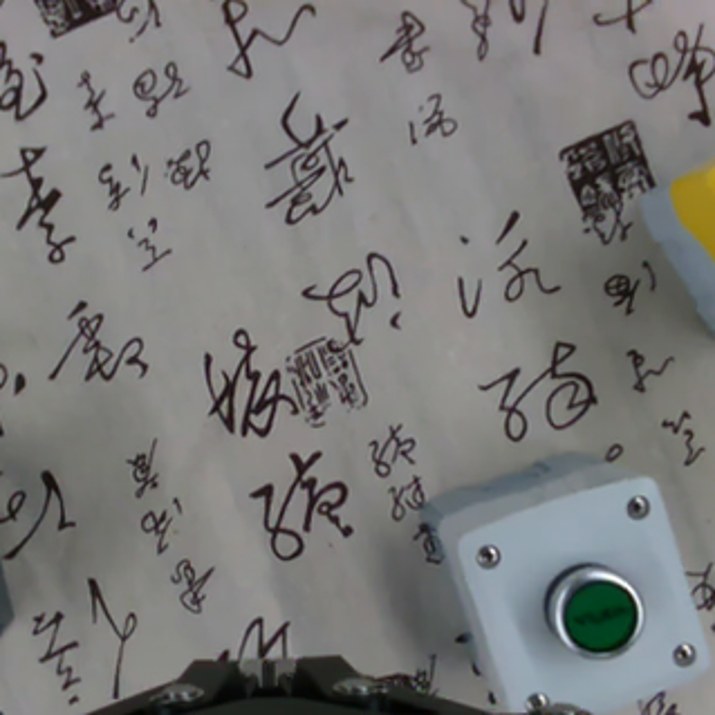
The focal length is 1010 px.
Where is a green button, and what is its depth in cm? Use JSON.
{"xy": [604, 615], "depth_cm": 32.7}
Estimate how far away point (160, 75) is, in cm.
38.8
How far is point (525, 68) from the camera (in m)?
0.391
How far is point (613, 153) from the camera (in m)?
0.396
